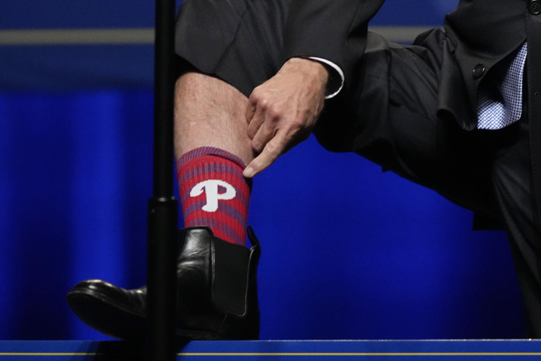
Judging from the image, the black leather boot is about twenty-seven centimetres long.
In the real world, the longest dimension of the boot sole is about twenty-six centimetres.
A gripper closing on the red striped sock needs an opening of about eleven centimetres.
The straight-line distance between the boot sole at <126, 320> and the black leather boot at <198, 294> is fourteen centimetres.
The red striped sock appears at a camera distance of one hundred fifty-six centimetres.
